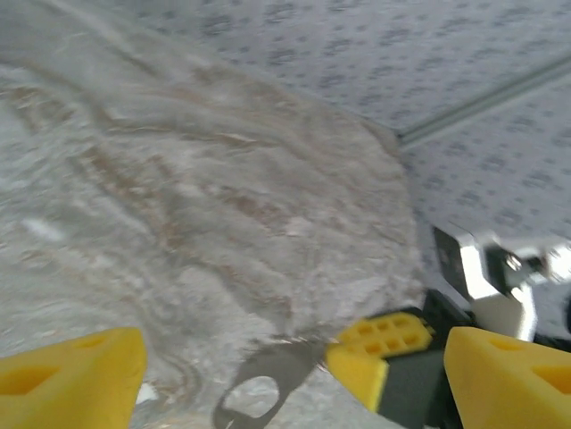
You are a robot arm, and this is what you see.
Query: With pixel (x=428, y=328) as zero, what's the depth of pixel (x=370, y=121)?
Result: 54.5 cm.
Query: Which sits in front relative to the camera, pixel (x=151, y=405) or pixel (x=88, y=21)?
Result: Pixel (x=151, y=405).
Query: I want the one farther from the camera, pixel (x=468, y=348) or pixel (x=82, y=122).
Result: Pixel (x=82, y=122).
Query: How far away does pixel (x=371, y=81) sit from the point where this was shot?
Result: 64.3 cm.
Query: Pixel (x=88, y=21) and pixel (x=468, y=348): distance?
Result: 47.4 cm.
